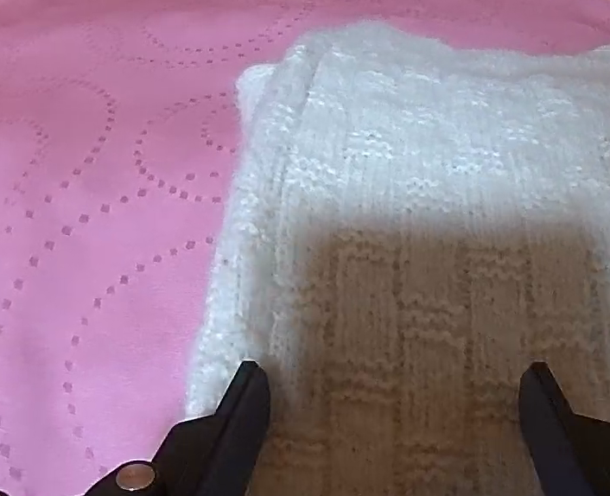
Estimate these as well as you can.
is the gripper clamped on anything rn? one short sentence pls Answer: No, its jaws are open with nothing clamped between them.
Which has the larger depth value, the surface at <57, 186> or the white knitted garment near <526, 254>? Answer: The surface at <57, 186>
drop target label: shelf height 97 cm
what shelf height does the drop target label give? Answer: 97 cm
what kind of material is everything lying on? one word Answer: fabric
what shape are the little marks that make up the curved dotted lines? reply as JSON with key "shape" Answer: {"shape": "square"}
depth of the surface at <86, 157> Answer: 25.5 cm
